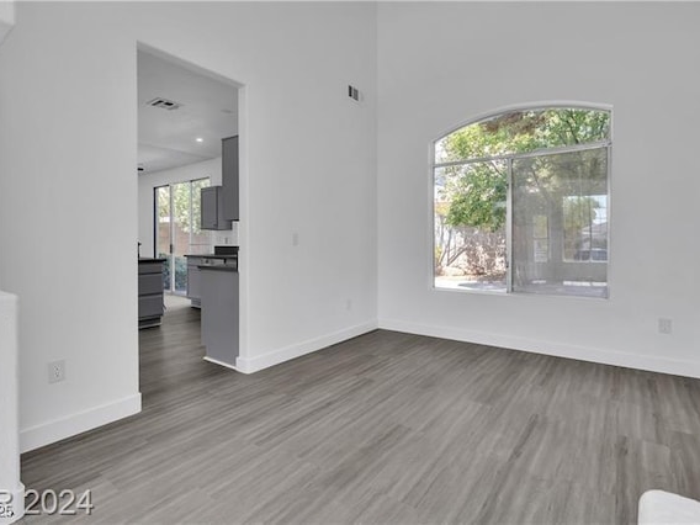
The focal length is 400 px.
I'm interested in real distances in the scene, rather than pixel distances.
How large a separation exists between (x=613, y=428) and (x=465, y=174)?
116 inches

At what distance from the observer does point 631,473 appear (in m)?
1.95

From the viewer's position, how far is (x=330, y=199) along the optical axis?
4273 mm

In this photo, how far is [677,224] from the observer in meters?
3.39

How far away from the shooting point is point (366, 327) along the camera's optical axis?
487 centimetres

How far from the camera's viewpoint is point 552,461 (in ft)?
6.69

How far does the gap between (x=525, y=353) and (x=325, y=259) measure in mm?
2228

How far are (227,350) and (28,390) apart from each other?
162cm

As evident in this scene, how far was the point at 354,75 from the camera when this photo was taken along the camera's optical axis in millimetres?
4620

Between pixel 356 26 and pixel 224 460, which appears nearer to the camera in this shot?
pixel 224 460

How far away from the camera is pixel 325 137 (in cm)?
417

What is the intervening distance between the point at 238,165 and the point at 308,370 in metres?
1.98

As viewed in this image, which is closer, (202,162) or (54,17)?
(54,17)

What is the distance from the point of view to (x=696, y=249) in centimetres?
333

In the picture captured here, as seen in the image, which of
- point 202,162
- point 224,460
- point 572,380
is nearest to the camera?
point 224,460

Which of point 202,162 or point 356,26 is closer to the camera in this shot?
point 356,26

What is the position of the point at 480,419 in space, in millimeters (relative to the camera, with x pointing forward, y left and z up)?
(2525, -814, -987)

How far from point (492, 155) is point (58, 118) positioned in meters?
3.90

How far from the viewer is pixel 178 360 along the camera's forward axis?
3747mm

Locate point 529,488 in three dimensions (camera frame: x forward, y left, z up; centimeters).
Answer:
(181, -80, -102)

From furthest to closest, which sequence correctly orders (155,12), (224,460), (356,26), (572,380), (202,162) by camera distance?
(202,162) > (356,26) > (572,380) > (155,12) > (224,460)

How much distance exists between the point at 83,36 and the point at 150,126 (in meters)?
4.06

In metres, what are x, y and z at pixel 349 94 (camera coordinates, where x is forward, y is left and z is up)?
(4.52, 0.01, 1.91)
